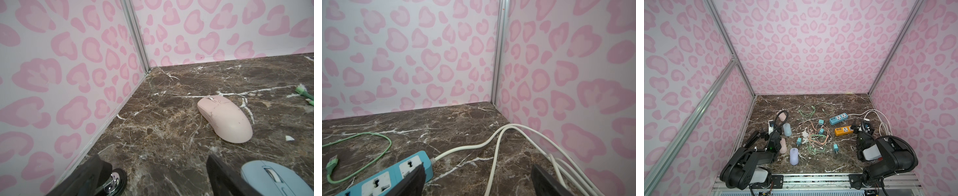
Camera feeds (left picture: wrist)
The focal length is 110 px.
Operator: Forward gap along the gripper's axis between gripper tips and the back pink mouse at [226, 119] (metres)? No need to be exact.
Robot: 0.09 m
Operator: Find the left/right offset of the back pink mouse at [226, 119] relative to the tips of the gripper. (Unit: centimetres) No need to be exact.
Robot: right 13 cm
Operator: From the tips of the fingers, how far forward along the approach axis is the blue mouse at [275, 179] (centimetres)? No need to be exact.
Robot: 1 cm
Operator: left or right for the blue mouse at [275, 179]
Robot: right
